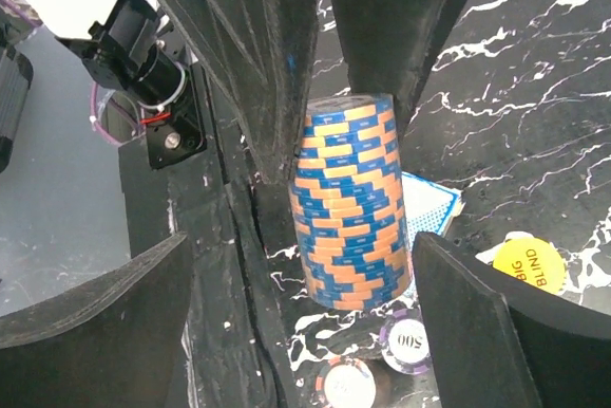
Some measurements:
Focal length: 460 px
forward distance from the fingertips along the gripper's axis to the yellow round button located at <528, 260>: 8.8 cm
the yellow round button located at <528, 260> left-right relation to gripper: right
